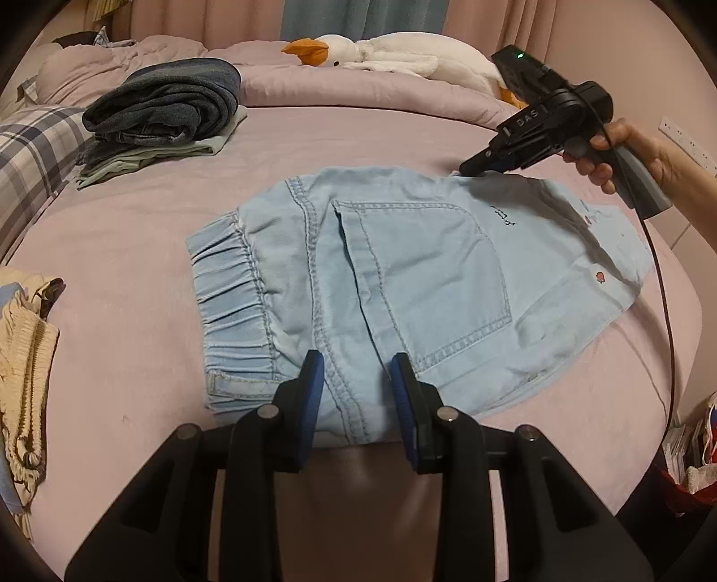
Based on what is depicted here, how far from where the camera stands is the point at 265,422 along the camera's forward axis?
0.228ft

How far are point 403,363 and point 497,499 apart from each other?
0.274 ft

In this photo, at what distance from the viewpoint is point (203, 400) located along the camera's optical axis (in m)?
0.104

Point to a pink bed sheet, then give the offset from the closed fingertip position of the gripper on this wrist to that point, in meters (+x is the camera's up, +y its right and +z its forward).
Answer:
[135,358], offset (0.000, -0.119, -0.023)

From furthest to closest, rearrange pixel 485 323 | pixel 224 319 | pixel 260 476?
1. pixel 485 323
2. pixel 224 319
3. pixel 260 476

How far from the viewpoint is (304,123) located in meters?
0.348

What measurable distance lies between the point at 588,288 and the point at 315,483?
0.252m

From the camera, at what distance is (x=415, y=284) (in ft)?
0.492

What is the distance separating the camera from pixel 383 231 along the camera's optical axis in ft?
0.530

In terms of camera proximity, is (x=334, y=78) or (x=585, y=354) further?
(x=334, y=78)

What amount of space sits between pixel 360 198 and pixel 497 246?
0.372 feet

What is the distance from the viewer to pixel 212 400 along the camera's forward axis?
0.338 feet

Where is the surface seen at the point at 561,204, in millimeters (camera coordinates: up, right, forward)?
(101, 231, 242)

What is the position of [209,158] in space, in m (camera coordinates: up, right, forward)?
(0.152, -0.170, 0.252)

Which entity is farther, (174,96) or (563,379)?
(174,96)

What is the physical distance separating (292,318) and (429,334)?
68 mm

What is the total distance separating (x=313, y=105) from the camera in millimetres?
431

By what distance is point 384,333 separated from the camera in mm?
130
